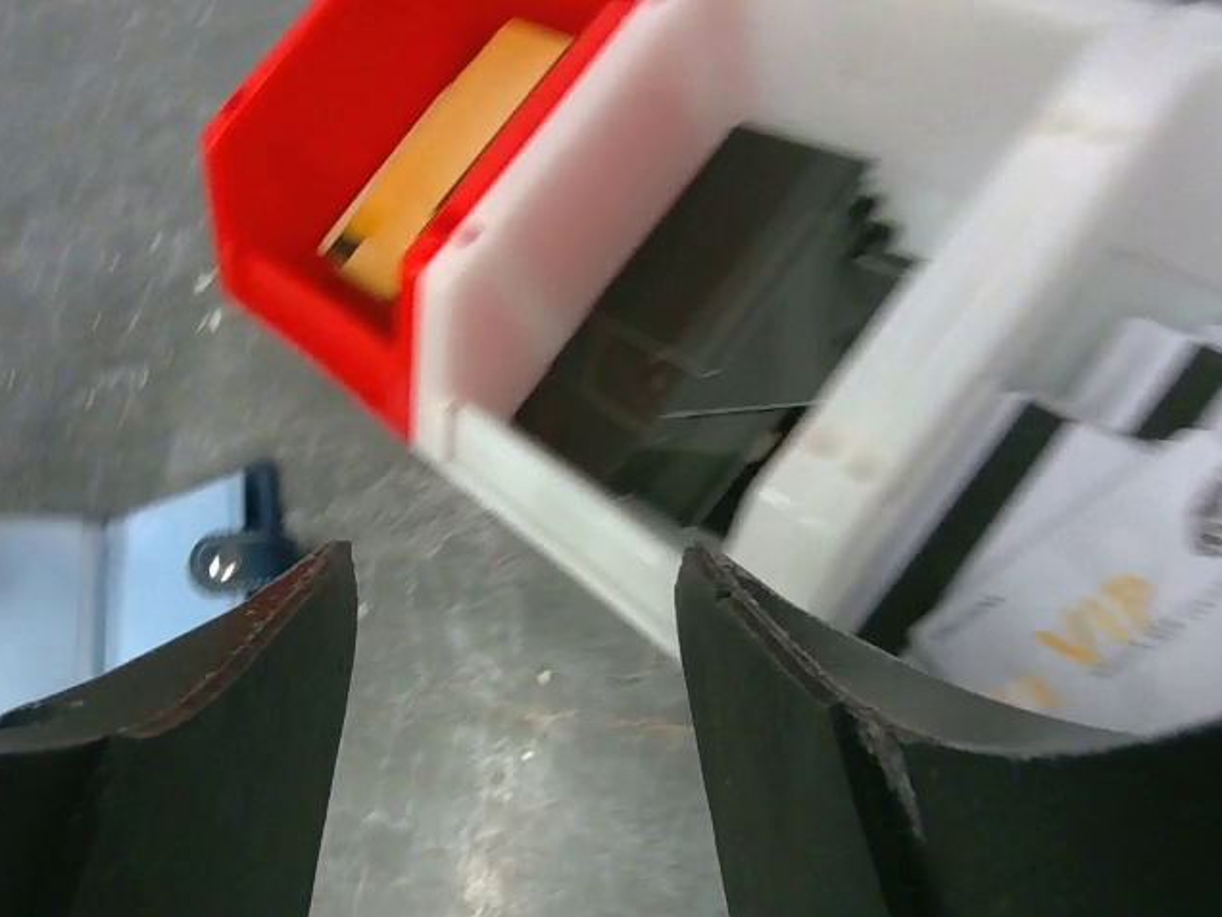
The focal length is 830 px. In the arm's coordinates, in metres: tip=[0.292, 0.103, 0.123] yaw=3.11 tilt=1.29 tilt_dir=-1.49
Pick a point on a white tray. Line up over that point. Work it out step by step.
White tray: at (577, 175)
Spot straight below the gripper: (653, 653)
Gap right in the picture ≈ -0.001 m
Gap up in the picture ≈ 0.126 m
Picture right, in the arm's axes = (cos(yaw), sin(yaw)) = (cos(3.11), sin(3.11)) = (-1.000, 0.032)
Picture up, in the arm's axes = (-sin(yaw), cos(yaw)) = (-0.032, -1.000)
Move = gap right × picture right + gap up × picture up = -0.001 × (-1.000, 0.032) + 0.126 × (-0.032, -1.000) = (-0.003, -0.126) m
Target = tip + move = (0.292, 0.103) + (-0.003, -0.126) = (0.289, -0.023) m
Length of the move = √((-0.003)² + (-0.126)²) = 0.126 m
Lined up before the move (within 0.02 m)? 0.126 ≥ 0.02, so no
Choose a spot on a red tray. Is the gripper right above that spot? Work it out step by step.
Red tray: at (312, 116)
Spot straight below the gripper: (653, 653)
Gap right in the picture ≈ -0.104 m
Gap up in the picture ≈ 0.192 m
Picture right, in the arm's axes = (cos(yaw), sin(yaw)) = (cos(3.11), sin(3.11)) = (-1.000, 0.032)
Picture up, in the arm's axes = (-sin(yaw), cos(yaw)) = (-0.032, -1.000)
Move = gap right × picture right + gap up × picture up = -0.104 × (-1.000, 0.032) + 0.192 × (-0.032, -1.000) = (0.098, -0.195) m
Target = tip + move = (0.292, 0.103) + (0.098, -0.195) = (0.390, -0.092) m
Length of the move = √(0.098² + (-0.195)²) = 0.218 m
Lined up (within 0.02 m)? 0.218 ≥ 0.02, so no
